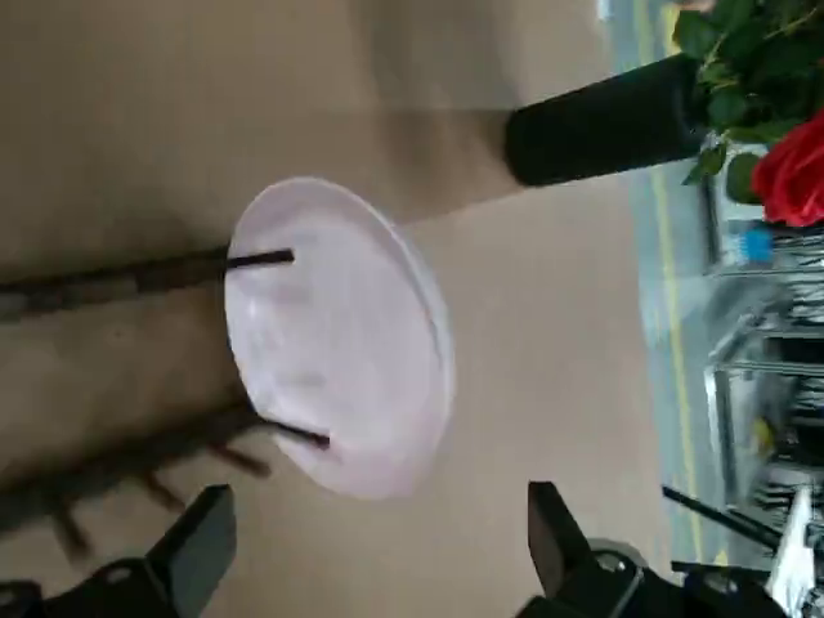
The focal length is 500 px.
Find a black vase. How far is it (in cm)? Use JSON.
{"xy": [631, 121], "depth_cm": 46.6}
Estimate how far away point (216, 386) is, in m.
0.345
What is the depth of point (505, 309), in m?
0.574
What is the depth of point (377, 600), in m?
0.446
